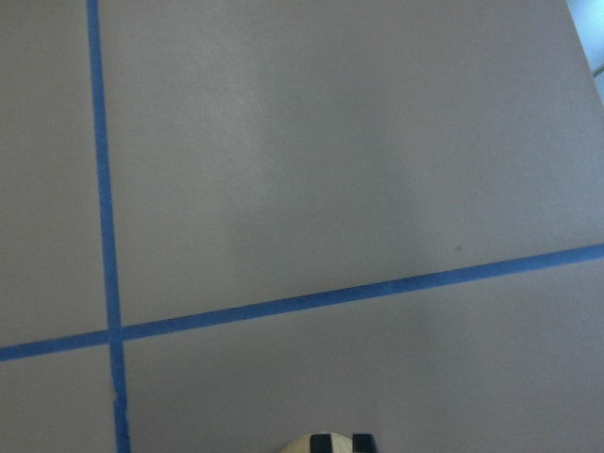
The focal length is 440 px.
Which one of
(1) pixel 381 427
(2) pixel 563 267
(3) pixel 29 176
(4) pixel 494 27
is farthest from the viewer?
(4) pixel 494 27

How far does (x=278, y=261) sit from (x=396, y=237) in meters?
0.092

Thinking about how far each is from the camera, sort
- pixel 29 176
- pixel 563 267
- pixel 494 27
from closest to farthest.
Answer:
pixel 563 267, pixel 29 176, pixel 494 27

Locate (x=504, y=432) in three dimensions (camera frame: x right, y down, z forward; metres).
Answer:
(0.140, 0.145, 0.303)

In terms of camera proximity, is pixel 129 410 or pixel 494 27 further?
pixel 494 27

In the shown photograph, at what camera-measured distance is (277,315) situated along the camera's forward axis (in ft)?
1.058

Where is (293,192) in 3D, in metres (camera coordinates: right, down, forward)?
(-0.007, -0.025, 0.342)

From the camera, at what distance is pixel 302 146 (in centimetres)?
35.1

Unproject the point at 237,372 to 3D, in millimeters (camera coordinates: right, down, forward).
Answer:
(-47, 106, 314)

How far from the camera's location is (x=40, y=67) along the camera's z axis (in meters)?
0.369

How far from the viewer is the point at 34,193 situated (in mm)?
345

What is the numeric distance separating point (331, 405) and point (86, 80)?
32.6cm

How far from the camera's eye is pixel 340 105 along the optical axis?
358 mm

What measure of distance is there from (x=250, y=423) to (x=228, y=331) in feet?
0.213

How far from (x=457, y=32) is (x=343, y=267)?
22.4cm

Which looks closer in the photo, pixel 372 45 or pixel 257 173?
pixel 257 173

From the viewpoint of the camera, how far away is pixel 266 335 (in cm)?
31.9

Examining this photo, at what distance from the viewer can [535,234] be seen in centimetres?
33.3

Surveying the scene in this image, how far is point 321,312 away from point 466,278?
0.112 m

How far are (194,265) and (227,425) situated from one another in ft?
0.382

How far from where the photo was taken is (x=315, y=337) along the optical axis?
31.9 centimetres

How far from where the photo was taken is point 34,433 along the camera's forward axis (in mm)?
307

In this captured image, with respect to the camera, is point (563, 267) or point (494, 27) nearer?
point (563, 267)
